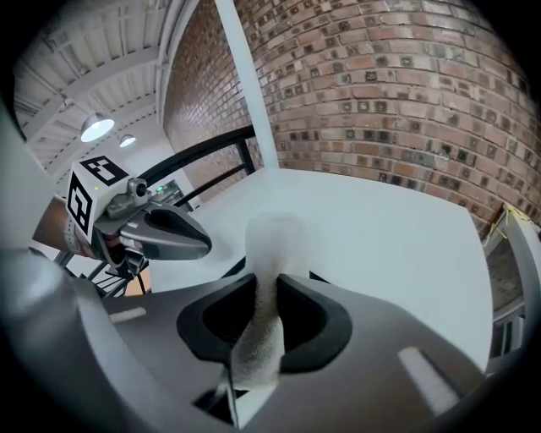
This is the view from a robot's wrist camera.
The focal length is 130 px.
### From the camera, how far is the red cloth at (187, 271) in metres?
The camera can't see the red cloth from here.

### Does this frame include the cloth? Yes or no?
Yes.

### How far is point (345, 176) from me, looking through this camera in metres?
0.367 meters.

### What is the Euclidean distance between point (180, 244) and point (228, 210) in metres?
0.263 meters.

